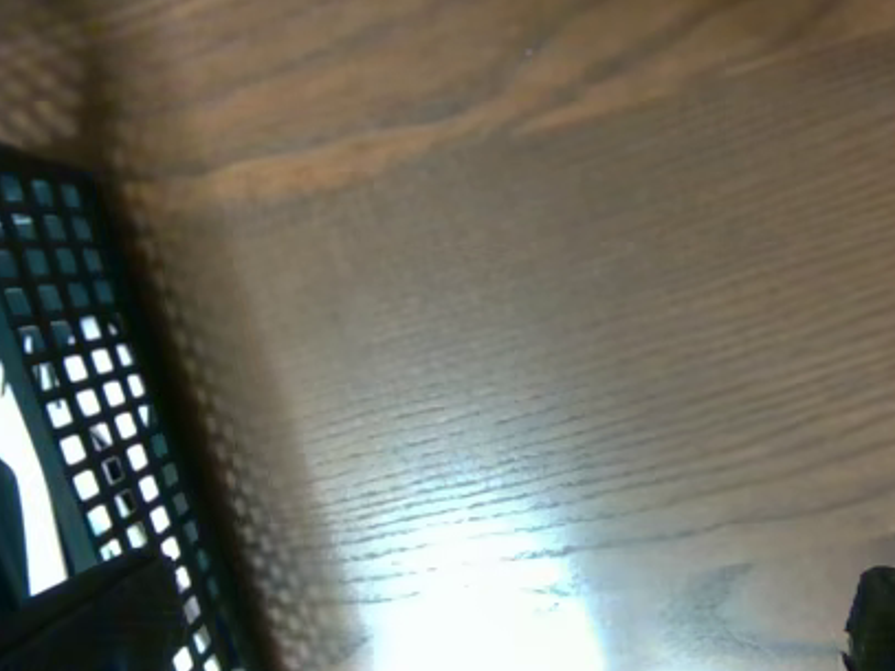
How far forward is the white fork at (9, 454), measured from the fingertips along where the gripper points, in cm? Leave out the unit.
17.8
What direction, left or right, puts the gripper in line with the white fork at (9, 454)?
left
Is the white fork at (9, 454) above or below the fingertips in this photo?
above
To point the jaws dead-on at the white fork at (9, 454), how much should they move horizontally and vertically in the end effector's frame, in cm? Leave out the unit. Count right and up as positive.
-21.0, -9.0
